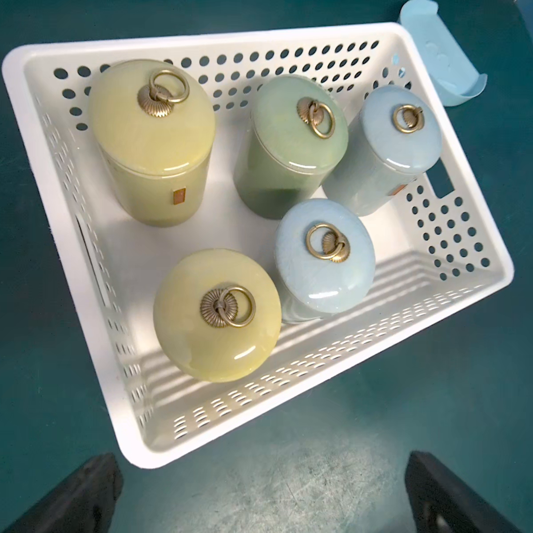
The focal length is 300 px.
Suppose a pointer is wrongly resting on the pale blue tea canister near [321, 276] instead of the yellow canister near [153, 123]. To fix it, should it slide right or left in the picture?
left
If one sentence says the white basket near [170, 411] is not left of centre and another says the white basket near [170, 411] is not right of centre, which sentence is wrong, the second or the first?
the first
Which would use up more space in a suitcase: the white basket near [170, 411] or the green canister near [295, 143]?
the white basket
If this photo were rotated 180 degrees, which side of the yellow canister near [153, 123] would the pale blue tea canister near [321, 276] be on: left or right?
left
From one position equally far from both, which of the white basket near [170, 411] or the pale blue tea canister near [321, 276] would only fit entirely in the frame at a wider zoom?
the white basket
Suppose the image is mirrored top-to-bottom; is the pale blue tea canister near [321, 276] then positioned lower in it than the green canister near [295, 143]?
no
